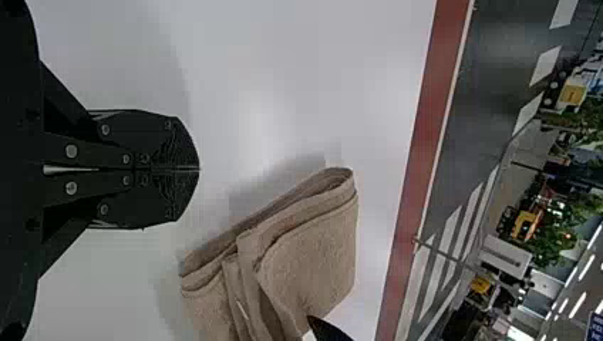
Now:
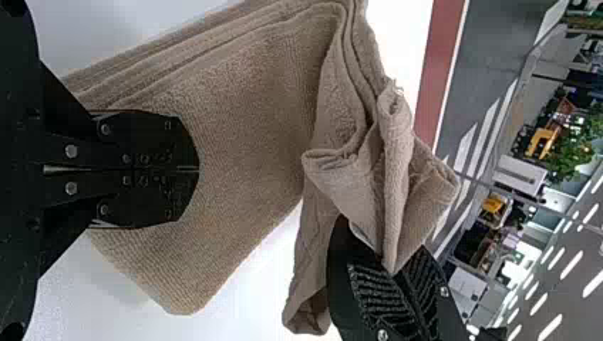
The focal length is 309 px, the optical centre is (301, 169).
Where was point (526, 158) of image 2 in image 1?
[512, 239]
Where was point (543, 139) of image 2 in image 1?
[527, 222]
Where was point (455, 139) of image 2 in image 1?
[442, 219]
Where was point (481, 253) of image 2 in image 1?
[471, 337]
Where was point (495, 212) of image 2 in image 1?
[483, 293]
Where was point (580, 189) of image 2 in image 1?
[568, 275]
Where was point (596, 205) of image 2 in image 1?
[584, 294]
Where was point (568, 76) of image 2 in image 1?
[544, 166]
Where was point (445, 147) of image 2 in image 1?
[432, 226]
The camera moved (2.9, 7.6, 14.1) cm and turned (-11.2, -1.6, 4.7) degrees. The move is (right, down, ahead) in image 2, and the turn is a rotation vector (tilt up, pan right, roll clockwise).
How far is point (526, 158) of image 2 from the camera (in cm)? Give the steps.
Match in image 1: (512, 239)
Lens distortion: small
Without the rotation = (512, 239) rotated by (11.2, 1.6, -4.7) degrees = (523, 161)
Shift in x = 523 - 526 = -3 px, too small to triangulate
Depth ≈ 735.1 cm
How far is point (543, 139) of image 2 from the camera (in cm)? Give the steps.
Match in image 1: (527, 222)
Lens distortion: small
Without the rotation = (527, 222) rotated by (11.2, 1.6, -4.7) degrees = (540, 142)
Shift in x = 540 - 543 = -3 px, too small to triangulate
Depth ≈ 734.4 cm
